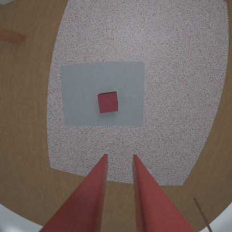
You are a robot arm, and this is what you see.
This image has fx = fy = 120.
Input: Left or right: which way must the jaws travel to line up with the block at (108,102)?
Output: Left, as far as I can tell.
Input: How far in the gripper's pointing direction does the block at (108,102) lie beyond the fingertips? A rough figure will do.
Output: Approximately 30 cm.
